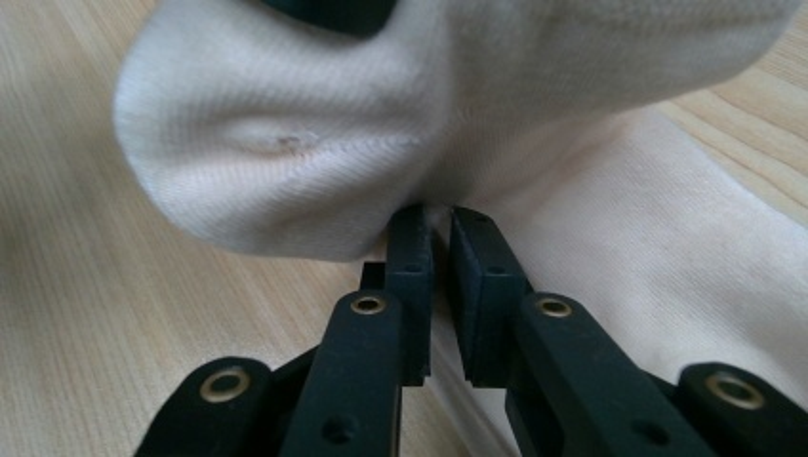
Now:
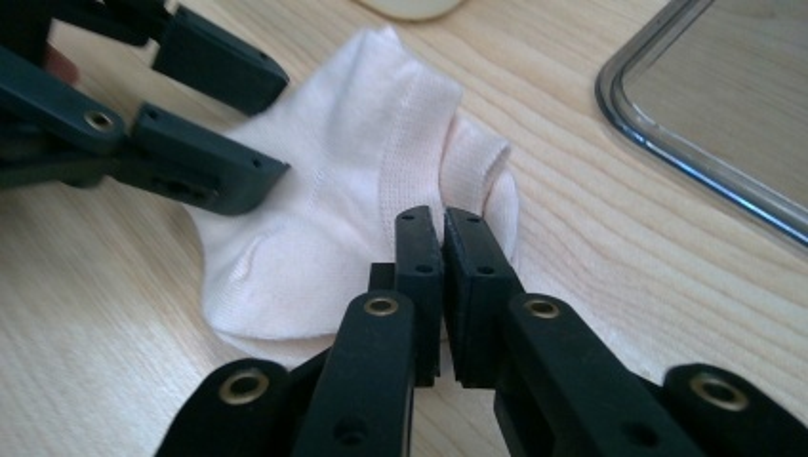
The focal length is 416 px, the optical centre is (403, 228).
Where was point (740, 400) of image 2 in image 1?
on the gripper
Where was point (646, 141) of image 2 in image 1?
out of view
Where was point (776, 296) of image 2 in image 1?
out of view
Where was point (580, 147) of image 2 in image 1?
out of view
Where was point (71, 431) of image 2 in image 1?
out of view
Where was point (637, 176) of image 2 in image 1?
out of view
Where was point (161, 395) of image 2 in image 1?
out of view
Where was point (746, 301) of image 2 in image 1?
out of view
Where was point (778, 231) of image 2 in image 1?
out of view
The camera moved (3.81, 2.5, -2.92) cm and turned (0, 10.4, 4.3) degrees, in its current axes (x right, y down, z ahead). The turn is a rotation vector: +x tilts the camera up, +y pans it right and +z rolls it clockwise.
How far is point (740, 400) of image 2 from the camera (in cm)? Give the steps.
In image 1: it moves with the camera, so can't triangulate
Depth by eye ≈ 5.2 cm
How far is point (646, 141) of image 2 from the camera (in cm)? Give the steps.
In image 1: out of view, so can't triangulate
Depth by eye ≈ 15.1 cm
